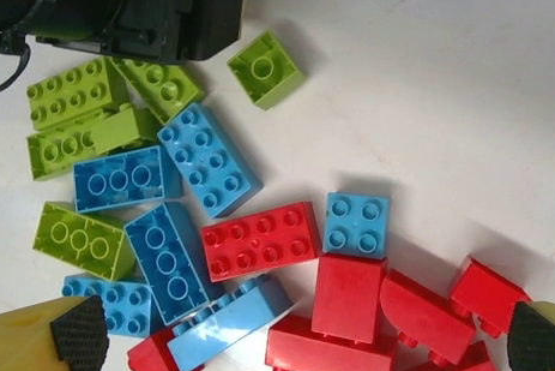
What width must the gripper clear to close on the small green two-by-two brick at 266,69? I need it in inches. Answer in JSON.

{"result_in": 1.3}

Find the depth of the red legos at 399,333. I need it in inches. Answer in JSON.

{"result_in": 8.9}

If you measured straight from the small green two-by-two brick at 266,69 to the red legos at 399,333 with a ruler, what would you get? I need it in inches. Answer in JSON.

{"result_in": 6.3}

